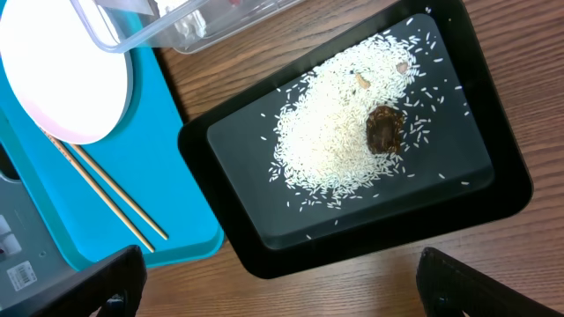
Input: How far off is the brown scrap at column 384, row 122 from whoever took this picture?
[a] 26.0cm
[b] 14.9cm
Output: a
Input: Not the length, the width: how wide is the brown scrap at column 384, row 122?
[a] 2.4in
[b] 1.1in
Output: b
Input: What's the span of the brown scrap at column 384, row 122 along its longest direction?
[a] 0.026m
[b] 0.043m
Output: b
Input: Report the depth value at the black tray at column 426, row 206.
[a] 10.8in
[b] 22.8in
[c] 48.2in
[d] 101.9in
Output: a
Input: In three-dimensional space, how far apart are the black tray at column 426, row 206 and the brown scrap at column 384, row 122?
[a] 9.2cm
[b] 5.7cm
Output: a
